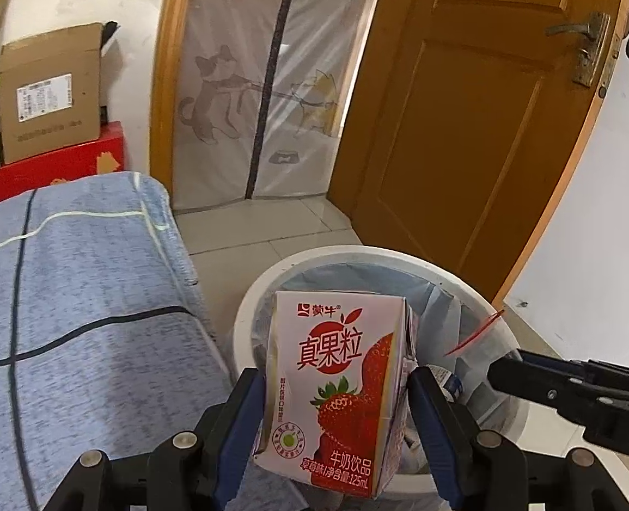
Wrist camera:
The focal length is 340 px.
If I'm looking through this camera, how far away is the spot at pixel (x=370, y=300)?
About 10.9 centimetres from the camera.
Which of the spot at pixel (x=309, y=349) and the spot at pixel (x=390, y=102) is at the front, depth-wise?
The spot at pixel (x=309, y=349) is nearer the lens.
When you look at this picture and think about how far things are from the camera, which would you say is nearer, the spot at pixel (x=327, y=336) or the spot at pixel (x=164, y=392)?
That would be the spot at pixel (x=327, y=336).
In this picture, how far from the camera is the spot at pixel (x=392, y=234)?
Somewhere near 113.1 centimetres.
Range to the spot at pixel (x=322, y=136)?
Roughly 142.2 centimetres from the viewpoint.
